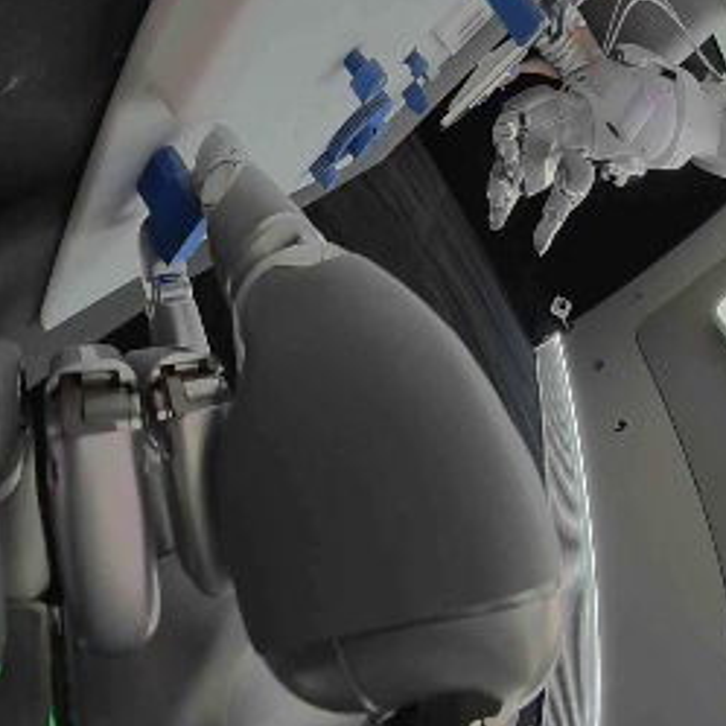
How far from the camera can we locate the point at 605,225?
2.53 meters

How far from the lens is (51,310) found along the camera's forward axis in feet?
0.45

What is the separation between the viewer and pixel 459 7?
0.21 metres

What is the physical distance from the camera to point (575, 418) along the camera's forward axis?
2.33m

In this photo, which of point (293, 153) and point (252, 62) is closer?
point (252, 62)

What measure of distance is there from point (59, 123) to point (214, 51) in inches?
1.85

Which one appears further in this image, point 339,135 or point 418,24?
point 339,135

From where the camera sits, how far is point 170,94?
8.0cm

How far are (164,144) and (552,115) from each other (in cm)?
42.3

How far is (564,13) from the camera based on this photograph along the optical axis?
43.51 inches

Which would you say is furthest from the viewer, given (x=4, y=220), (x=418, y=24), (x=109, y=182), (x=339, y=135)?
(x=339, y=135)

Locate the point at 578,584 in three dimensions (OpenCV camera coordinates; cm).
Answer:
(96.6, 77.0, 154.1)

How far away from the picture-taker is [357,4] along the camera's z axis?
10.9cm

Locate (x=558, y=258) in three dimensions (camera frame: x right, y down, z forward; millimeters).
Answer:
(1475, -577, 2752)

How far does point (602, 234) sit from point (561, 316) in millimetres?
585

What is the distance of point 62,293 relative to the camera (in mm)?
134

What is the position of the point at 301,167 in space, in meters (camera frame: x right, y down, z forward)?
(-0.043, -0.118, 0.276)

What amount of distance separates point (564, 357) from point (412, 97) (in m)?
2.87

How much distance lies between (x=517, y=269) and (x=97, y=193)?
3.10 meters

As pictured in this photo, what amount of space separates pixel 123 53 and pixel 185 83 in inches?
0.81

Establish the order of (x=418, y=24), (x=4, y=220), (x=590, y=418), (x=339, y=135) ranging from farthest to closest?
(x=590, y=418) > (x=339, y=135) > (x=418, y=24) > (x=4, y=220)

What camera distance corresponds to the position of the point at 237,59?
0.276ft

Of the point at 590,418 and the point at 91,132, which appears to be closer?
the point at 91,132
